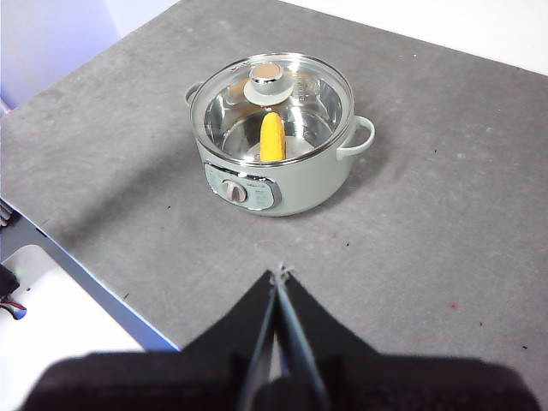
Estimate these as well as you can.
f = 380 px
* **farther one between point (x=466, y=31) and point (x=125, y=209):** Point (x=466, y=31)
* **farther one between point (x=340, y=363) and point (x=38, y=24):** Point (x=38, y=24)
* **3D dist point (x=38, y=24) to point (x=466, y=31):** 1299 millimeters
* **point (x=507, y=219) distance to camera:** 565 millimeters
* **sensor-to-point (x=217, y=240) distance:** 594 millimeters
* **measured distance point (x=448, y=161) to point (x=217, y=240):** 395 millimeters
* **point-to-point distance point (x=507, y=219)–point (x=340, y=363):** 598 millimeters
